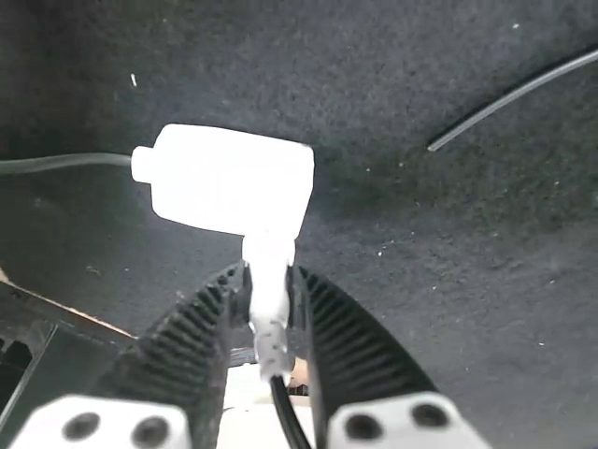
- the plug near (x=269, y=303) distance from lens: 0.121m.
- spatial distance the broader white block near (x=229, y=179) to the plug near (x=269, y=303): 0.040m.
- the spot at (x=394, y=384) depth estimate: 0.084m.
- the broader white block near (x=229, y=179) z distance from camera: 0.131m.
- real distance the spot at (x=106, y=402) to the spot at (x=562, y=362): 0.223m.
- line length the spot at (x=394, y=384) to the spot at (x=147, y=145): 0.105m.
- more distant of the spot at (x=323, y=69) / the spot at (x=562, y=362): The spot at (x=562, y=362).
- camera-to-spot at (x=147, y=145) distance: 0.140m.
